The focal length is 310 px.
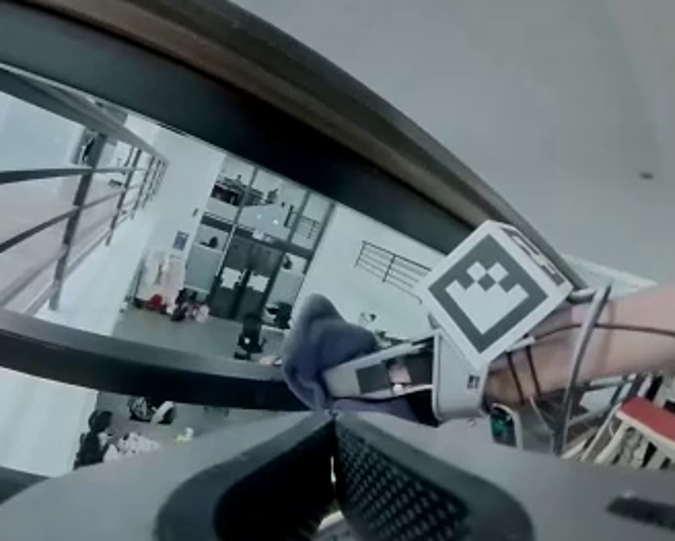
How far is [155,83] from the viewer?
151 mm

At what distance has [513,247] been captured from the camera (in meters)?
0.17

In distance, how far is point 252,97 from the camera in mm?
176

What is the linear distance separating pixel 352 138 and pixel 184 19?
131mm

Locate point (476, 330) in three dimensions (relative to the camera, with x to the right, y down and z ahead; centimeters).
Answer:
(8.2, 3.6, 17.5)

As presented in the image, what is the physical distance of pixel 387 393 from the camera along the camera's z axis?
0.722ft

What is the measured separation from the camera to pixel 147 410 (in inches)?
143.80

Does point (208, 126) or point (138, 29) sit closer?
point (138, 29)

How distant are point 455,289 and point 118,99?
0.24 m

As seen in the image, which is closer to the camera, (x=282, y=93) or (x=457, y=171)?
(x=282, y=93)

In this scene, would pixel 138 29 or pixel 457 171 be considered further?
pixel 457 171

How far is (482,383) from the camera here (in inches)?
6.93

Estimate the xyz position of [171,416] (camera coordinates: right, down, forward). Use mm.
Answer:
(-2307, 2073, 3841)

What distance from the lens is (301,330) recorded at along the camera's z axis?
25.8 centimetres

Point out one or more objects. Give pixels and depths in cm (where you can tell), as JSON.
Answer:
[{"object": "wooden handrail", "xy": [182, 33], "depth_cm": 13.5}, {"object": "cable", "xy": [634, 328]}, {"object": "blue cloth", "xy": [313, 340], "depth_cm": 25.7}]

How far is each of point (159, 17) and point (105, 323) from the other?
1.65m

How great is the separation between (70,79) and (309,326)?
0.25 metres

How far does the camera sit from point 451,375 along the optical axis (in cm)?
18.6
